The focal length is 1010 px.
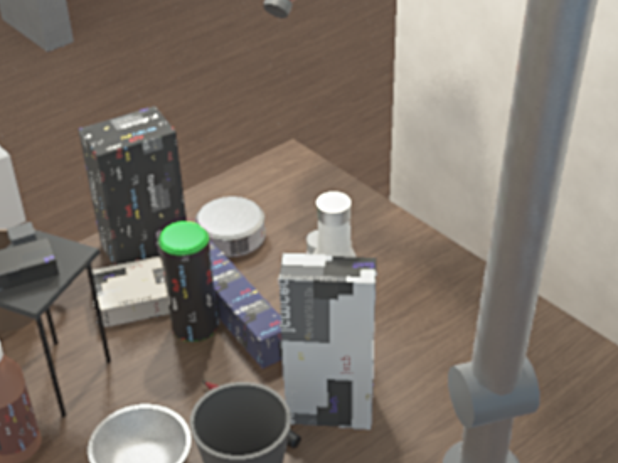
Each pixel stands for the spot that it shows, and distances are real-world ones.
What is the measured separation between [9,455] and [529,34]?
0.647 m

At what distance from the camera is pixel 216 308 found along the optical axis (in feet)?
3.657

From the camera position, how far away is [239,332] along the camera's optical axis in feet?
3.618

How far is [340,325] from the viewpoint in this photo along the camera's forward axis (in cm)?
92.9

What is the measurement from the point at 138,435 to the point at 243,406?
12.6 centimetres

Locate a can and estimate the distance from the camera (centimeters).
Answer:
[233,224], 122.7 centimeters

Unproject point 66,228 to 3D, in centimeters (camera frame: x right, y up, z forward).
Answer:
(-68.1, 0.9, 280.2)

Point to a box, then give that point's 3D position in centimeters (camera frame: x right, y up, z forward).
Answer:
(246, 312), at (-6.8, -8.8, 109.1)

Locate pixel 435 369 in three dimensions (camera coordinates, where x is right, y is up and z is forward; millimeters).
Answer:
(133, -147, 1078)

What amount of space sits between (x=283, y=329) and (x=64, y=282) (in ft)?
0.716

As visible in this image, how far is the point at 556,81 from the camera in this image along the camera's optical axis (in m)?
0.646

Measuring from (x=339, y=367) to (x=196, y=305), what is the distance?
19.6 centimetres

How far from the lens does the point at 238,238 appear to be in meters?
1.212

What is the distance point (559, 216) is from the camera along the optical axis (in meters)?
1.393

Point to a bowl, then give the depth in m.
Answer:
(140, 447), 0.995 m

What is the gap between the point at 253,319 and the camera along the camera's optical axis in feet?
3.553

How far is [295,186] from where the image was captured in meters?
1.347
